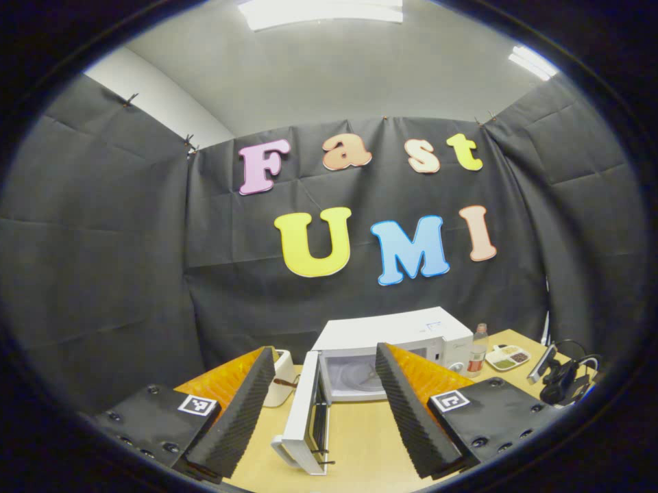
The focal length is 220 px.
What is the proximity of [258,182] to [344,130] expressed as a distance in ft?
2.075

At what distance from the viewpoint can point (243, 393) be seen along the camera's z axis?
7.7 centimetres

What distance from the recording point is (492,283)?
0.891 metres

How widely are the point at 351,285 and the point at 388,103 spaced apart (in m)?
2.371

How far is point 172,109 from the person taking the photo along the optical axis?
1.357 metres

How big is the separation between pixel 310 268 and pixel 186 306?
0.641 meters

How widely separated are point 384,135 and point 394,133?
0.231ft

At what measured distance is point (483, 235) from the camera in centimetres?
94.3

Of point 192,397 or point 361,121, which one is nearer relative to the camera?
point 192,397

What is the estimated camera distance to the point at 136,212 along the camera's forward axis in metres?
0.694

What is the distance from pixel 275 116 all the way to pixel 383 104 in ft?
4.390

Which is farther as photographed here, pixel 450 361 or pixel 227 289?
pixel 227 289

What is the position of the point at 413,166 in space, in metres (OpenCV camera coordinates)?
(0.468, -0.502, 1.068)

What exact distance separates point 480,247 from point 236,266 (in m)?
1.208

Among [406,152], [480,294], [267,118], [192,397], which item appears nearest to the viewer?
[192,397]

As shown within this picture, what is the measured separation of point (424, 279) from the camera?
94.6 centimetres

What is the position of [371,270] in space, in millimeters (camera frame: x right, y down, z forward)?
(193, 120, 963)

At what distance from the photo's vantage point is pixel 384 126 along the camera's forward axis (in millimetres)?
1144

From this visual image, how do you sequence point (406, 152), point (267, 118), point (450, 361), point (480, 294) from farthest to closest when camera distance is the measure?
point (267, 118), point (406, 152), point (480, 294), point (450, 361)

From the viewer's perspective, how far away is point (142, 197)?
730mm

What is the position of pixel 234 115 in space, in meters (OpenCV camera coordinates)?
(-1.205, -1.946, 2.165)

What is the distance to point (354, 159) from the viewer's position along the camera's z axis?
1.094 metres

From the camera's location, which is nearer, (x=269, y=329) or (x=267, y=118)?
(x=269, y=329)
